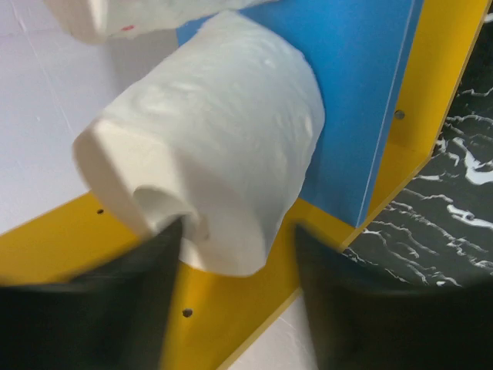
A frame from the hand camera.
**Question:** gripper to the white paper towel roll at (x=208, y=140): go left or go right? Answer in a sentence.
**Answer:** The answer is left.

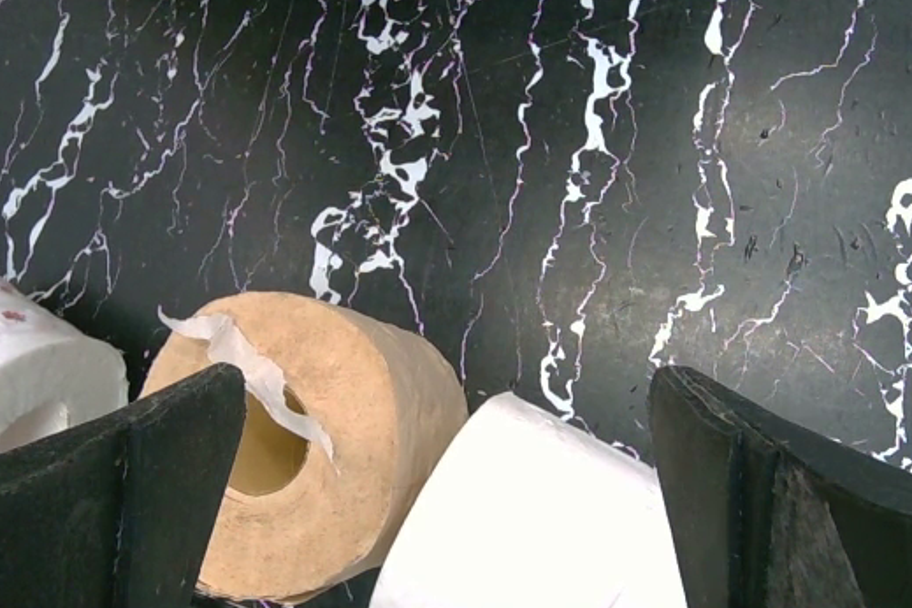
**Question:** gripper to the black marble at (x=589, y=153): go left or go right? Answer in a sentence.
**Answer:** The answer is right.

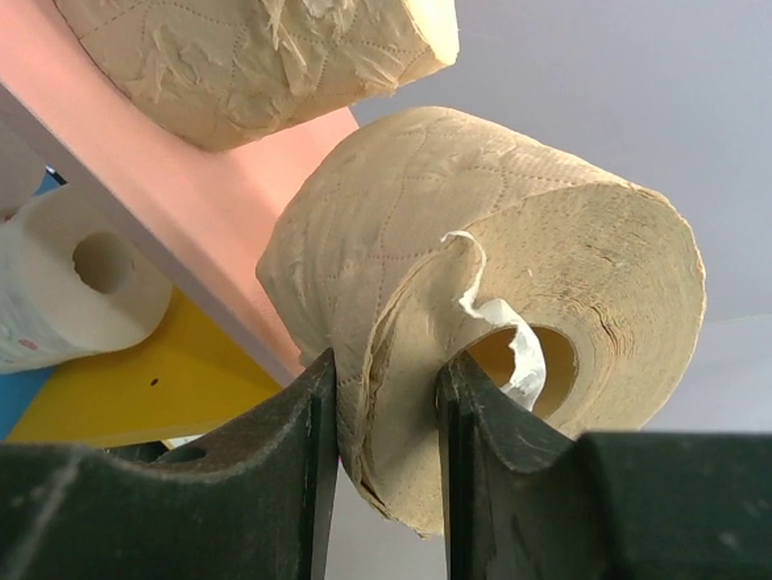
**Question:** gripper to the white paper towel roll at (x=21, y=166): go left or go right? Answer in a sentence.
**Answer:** The answer is left.

